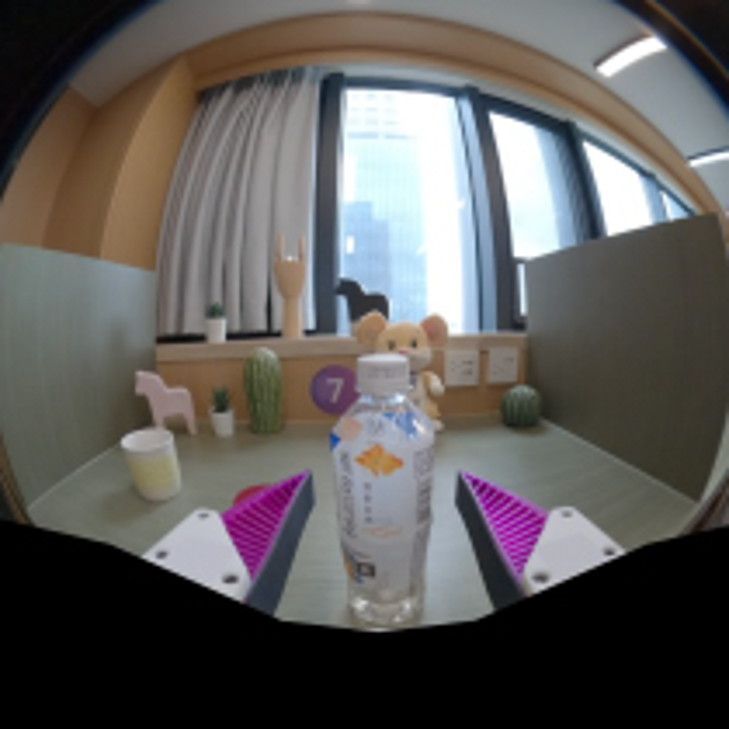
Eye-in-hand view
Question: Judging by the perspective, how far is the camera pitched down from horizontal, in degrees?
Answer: 8°

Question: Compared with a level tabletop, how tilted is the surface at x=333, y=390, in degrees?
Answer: 89°

